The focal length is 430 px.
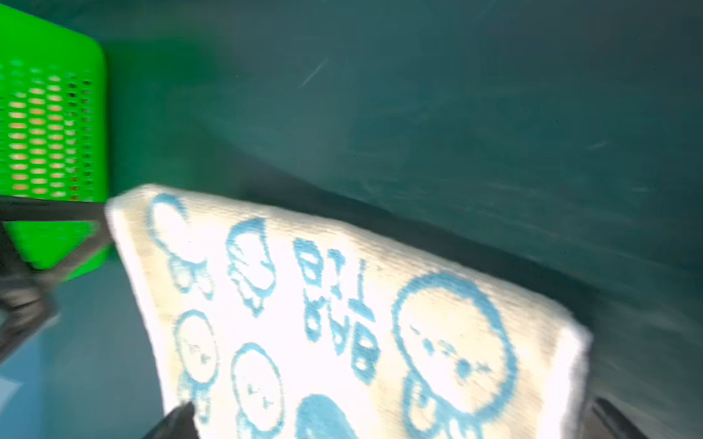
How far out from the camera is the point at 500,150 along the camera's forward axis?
137 mm

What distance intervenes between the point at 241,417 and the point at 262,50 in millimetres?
192

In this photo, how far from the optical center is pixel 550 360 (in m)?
0.12

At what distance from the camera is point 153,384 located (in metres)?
0.37

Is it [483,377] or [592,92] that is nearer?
[592,92]

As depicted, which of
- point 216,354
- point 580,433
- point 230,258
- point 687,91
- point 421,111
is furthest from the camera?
point 216,354

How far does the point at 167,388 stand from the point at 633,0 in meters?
0.33

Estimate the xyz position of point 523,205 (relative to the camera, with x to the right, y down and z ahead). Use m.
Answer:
(0.056, -0.005, 0.134)

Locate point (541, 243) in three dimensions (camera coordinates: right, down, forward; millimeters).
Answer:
(60, 7, 131)

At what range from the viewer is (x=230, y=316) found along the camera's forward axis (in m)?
0.25

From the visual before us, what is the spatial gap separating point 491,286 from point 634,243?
4.2 centimetres

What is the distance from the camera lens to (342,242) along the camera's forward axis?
177 mm

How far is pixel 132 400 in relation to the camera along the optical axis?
406 mm

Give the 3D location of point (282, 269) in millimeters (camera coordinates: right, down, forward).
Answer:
(-32, 21, 208)

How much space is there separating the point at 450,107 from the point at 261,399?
7.03 inches

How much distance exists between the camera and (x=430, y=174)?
0.16 m

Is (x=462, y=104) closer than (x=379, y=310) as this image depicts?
Yes

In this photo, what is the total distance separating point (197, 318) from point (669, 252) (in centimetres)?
25.3

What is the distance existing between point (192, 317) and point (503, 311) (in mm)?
213

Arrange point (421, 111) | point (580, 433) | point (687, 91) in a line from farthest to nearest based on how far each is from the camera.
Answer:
point (421, 111) > point (580, 433) > point (687, 91)

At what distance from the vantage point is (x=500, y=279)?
0.467 ft

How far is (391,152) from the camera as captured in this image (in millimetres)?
169

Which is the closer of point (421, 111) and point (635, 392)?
point (635, 392)
